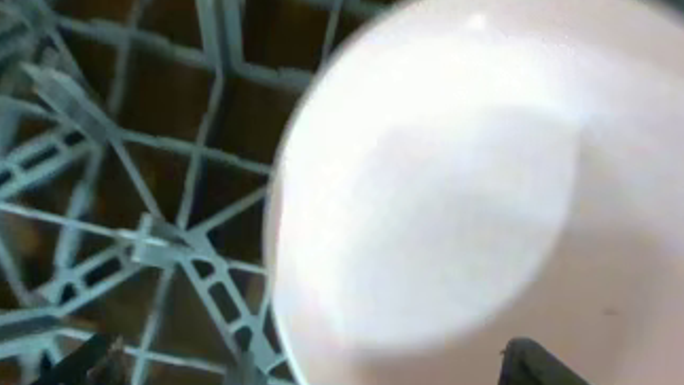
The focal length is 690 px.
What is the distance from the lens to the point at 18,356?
247 mm

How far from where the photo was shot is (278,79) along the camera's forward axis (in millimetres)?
269

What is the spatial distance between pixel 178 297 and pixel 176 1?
11.6 cm

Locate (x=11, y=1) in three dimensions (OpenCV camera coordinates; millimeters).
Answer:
(-124, -71, 244)

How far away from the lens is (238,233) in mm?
261

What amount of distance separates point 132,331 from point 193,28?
0.388 ft

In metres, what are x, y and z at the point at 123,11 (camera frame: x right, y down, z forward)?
(-0.088, -0.072, 0.265)

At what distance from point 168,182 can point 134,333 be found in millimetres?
56

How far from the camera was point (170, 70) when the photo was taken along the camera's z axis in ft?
0.87

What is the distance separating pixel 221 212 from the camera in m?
0.26

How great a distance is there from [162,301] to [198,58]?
3.72 inches

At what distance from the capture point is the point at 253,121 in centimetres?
26.7

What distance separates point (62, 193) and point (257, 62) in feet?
0.29

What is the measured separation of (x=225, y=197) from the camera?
10.29 inches

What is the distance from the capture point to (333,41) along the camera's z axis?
10.75 inches

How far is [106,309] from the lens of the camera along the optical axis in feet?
0.83

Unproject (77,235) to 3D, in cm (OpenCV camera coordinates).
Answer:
(-9.9, 1.6, 25.3)
